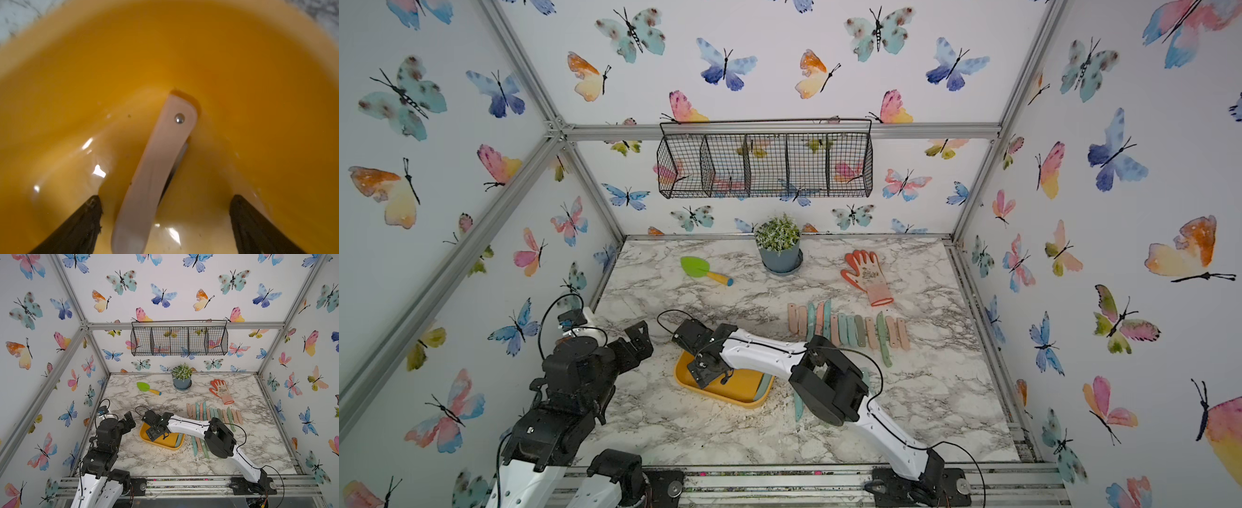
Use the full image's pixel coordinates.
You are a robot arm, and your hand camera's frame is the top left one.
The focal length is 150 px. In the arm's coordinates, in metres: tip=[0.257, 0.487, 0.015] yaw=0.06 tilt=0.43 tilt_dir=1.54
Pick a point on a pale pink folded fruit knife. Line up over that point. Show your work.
Pale pink folded fruit knife: at (156, 171)
Going straight down, the gripper lands at: (163, 202)
Gap right in the image ≈ -0.005 m
Gap up in the image ≈ 0.020 m
Image right, in the arm's axes = (cos(yaw), sin(yaw)) = (cos(0.06), sin(0.06)) = (0.998, 0.060)
Image up, in the arm's axes = (-sin(yaw), cos(yaw)) = (-0.060, 0.998)
Move = gap right * image right + gap up * image up = -0.005 * (0.998, 0.060) + 0.020 * (-0.060, 0.998) = (-0.006, 0.020) m
Goal = tip + move = (0.257, 0.487) + (-0.006, 0.020) = (0.251, 0.507) m
Distance to move = sqrt((-0.006)^2 + 0.020^2) = 0.021 m
Lined up to begin with (within 0.02 m)? 0.021 >= 0.02, so no
